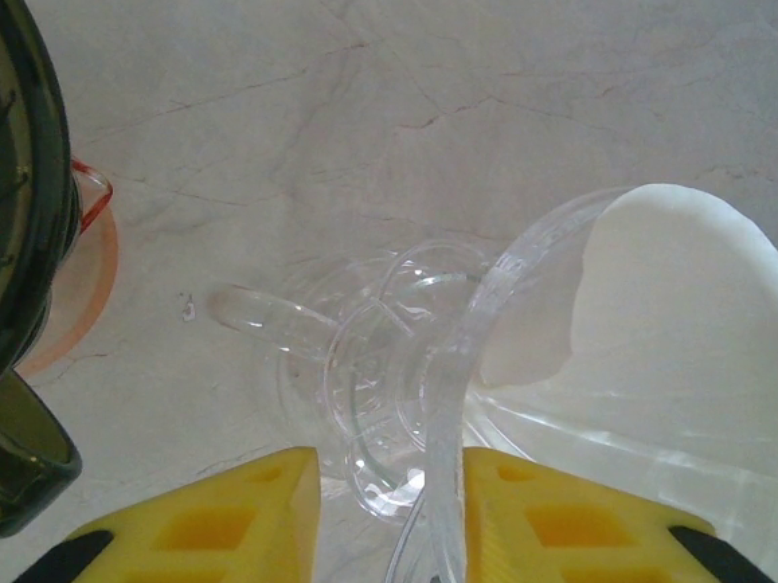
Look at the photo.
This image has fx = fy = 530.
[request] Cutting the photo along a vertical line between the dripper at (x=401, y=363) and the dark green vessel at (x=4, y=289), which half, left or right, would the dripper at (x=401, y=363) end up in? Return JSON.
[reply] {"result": "right"}
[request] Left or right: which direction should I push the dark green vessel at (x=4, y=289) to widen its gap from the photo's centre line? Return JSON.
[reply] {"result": "left"}
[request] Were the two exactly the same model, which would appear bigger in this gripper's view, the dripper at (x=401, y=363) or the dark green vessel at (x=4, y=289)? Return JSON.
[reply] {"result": "the dark green vessel"}
